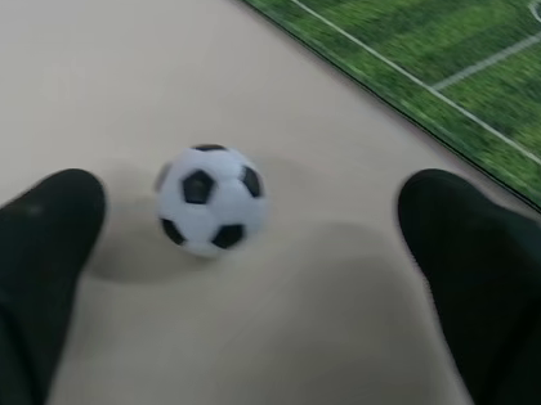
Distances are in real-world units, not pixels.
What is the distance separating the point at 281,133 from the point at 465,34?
0.088 m

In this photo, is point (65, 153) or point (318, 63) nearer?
point (65, 153)

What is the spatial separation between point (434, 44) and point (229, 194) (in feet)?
0.360

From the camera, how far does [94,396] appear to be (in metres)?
0.085

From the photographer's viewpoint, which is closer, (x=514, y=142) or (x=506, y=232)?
(x=506, y=232)

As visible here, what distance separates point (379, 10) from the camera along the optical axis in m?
0.186

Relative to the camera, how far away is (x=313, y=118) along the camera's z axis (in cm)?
14.1

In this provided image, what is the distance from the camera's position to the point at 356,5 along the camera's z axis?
7.38 inches

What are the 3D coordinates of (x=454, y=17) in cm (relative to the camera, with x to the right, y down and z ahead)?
(6.6, -6.8, 18.7)

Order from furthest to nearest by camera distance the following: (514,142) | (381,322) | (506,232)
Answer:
(514,142) > (381,322) > (506,232)

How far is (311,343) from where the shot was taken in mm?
96

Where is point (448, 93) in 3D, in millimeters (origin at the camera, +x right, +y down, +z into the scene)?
(53, -33, 155)

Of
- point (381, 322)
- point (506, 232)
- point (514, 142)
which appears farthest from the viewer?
point (514, 142)

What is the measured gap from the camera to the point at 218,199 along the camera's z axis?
0.100m

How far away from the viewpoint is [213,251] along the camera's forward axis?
4.03 inches

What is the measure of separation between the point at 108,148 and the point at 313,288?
2.40 inches

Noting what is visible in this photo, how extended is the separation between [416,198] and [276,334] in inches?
1.48

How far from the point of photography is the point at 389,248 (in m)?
0.113

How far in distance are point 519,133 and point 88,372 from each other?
125mm

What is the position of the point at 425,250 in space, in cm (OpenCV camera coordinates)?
(2.9, 0.9, 9.9)

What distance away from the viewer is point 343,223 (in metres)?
0.116

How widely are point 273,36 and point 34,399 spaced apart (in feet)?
0.438

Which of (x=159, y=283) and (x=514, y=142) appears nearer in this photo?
(x=159, y=283)
